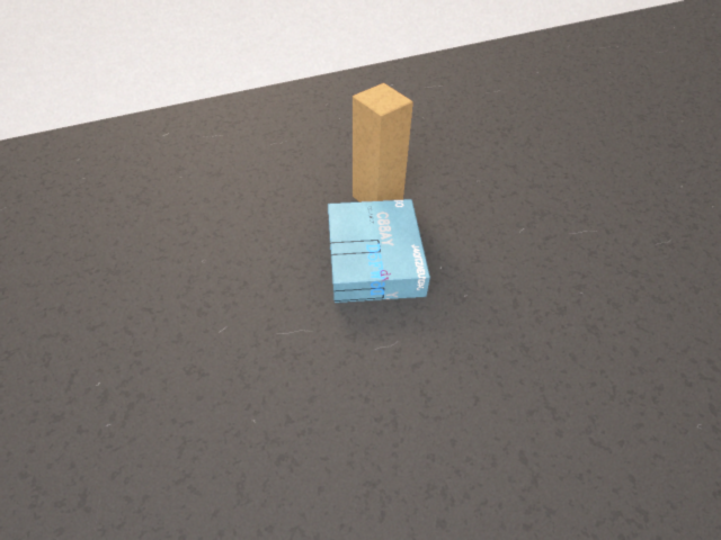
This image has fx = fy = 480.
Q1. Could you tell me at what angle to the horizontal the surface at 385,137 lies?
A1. 90°.

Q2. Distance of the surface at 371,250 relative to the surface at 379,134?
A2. 3.2 inches.

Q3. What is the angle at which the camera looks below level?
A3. 50°.

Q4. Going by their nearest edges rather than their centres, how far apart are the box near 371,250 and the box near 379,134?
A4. 0.2 inches.

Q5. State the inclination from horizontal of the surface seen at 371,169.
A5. 90°.

